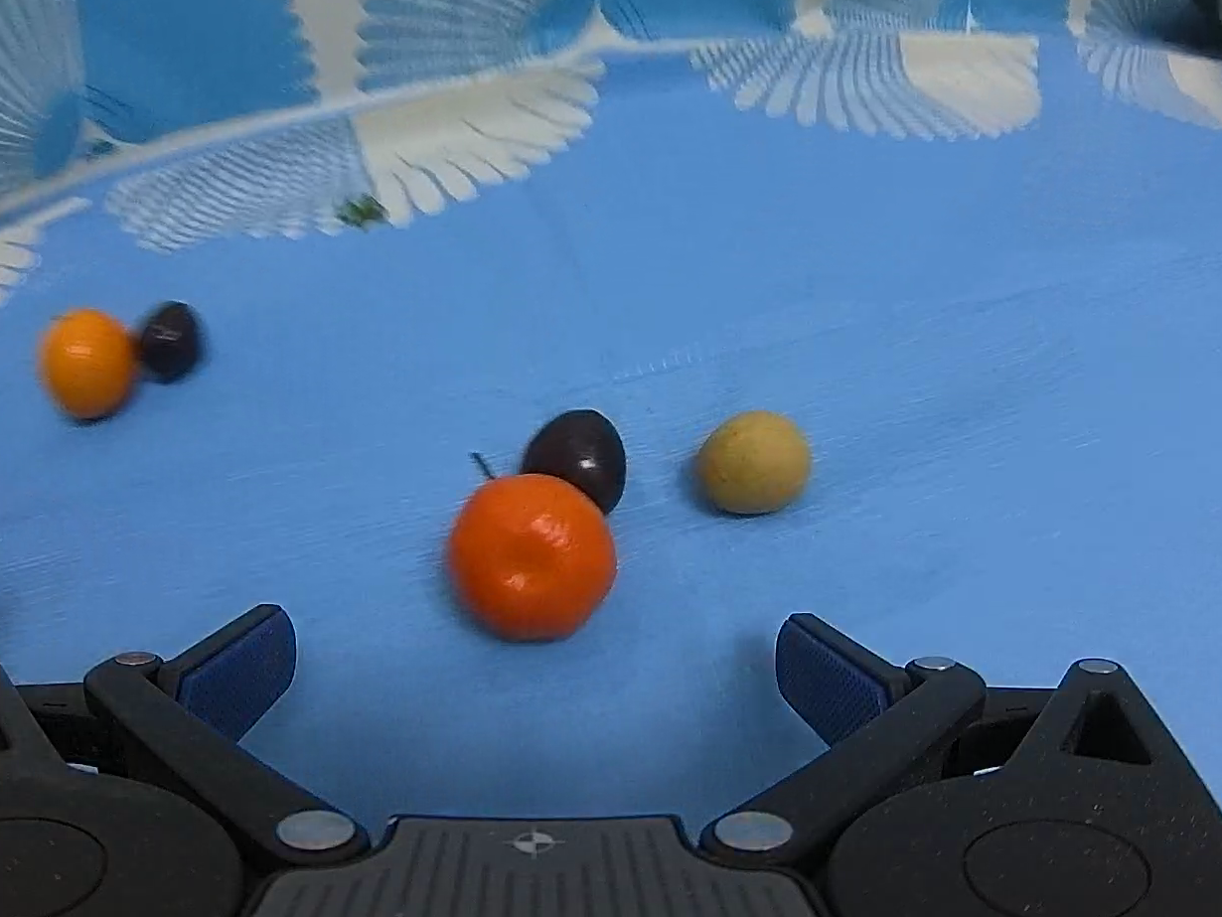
Does nudging the orange located at (530, 543) on its right side, as the camera sees it, move it closer or farther, relative to the yellowish fruit located at (755, 462)? Farther.
In pixel coordinates, is x of the orange located at (530, 543) minus x of the yellowish fruit located at (755, 462) negative or positive? Negative.
